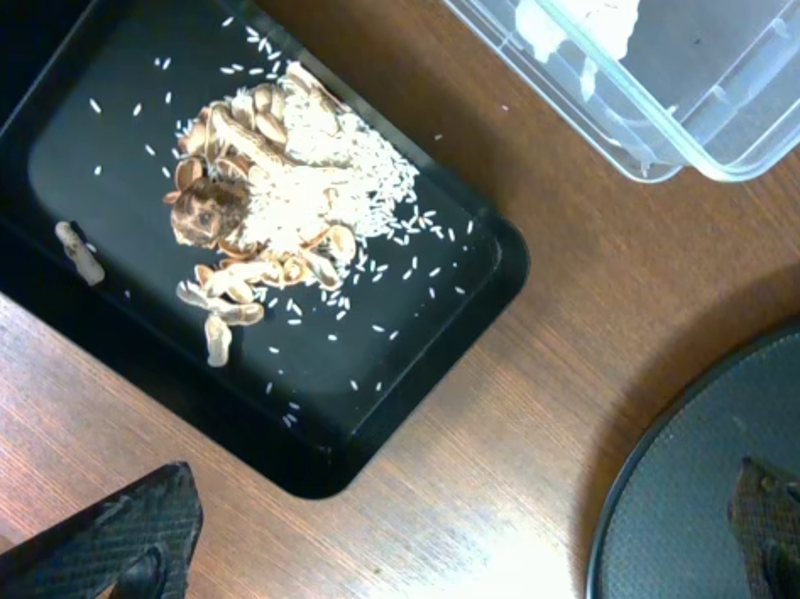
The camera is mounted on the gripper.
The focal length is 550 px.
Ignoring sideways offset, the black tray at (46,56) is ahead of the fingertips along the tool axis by 23.4 cm.
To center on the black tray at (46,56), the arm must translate left.
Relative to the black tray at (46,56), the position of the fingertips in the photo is lower.
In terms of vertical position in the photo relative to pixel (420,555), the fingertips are further up.
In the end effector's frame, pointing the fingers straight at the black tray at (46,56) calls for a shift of 21.9 cm to the left and 5.9 cm up.
